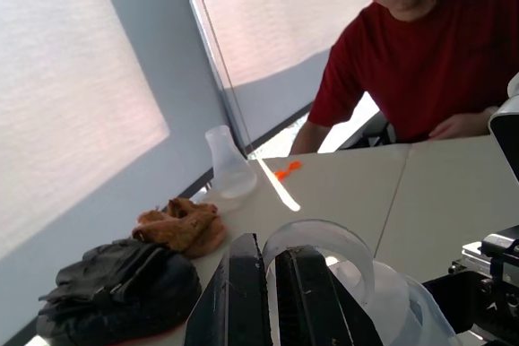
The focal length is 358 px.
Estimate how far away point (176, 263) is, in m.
0.47
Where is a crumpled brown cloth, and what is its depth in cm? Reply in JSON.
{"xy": [180, 227], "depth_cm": 56.9}
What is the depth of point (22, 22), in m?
0.67
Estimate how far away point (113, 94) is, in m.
0.82
